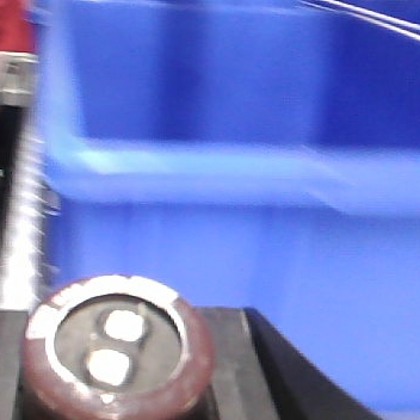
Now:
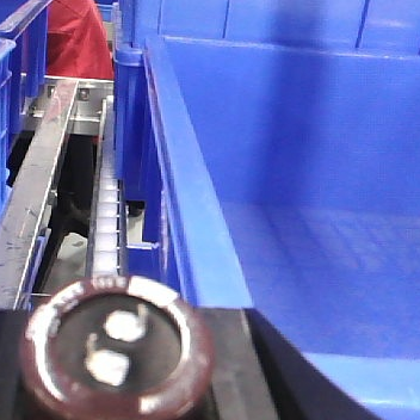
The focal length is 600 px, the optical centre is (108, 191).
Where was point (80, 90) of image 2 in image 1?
[8, 64]
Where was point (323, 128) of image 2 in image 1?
[209, 74]
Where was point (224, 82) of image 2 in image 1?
[123, 37]
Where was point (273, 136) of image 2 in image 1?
[168, 83]
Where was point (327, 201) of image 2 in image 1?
[217, 138]
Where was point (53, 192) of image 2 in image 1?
out of view
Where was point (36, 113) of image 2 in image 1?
out of view
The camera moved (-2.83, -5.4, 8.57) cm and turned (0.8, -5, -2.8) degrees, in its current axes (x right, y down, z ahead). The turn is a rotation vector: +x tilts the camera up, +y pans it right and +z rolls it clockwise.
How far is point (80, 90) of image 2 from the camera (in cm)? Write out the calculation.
Same point in image 1: (8, 64)
Lens distortion: small
With the camera's turn undone = (8, 64) rotated by (-0.8, 5, 2.8) degrees = (67, 71)
Parallax in y = 71 - 90 = -19 px
Pixels from centre = 71 - 191 = -120 px
Depth = (focal length * move down - pixels from centre * move ahead) / parallax = (600 * (-5.4) - (-120) * 8.57) / (-19) = (-3240 - (-1028.4)) / (-19) = -2211.6 / (-19) = 116.4 cm
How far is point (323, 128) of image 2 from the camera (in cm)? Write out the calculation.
Same point in image 1: (209, 74)
Lens distortion: small
With the camera's turn undone = (209, 74) rotated by (-0.8, 5, 2.8) degrees = (269, 87)
Parallax in x = 269 - 323 = -54 px
Pixels from centre = 269 - 108 = 161 px
Depth = (focal length * move right - pixels from centre * move ahead) / parallax = (600 * (-2.83) - 161 * 8.57) / (-54) = (-1698 - 1379.77) / (-54) = -3077.77 / (-54) = 57.0 cm
